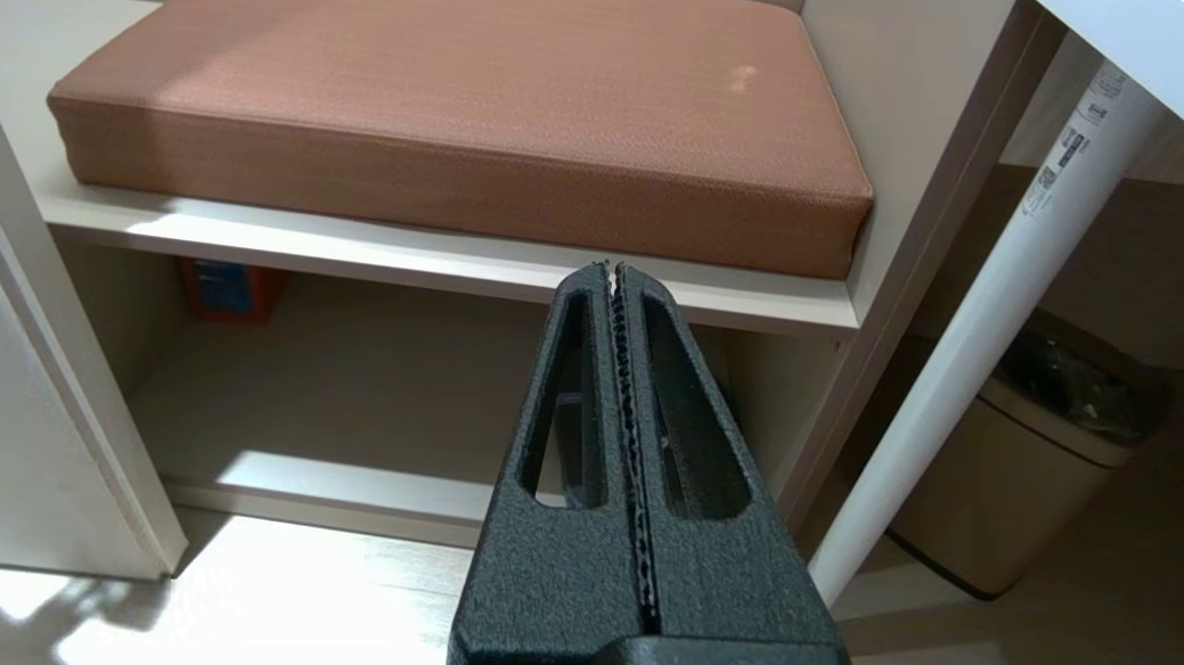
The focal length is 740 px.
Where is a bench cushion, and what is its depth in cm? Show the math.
Location: (370, 87)
Opposite edges: (95, 52), (851, 146)
Span in the image = sqrt((851 - 95)^2 + (146 - 52)^2) = 762 px
Physical span ≈ 66.4 cm
Distance = focal length * physical span / span in the image = 740 * 66.4 / 762 = 64.5 cm
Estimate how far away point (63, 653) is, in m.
0.77
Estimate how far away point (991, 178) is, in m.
0.52
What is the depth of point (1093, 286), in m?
1.15
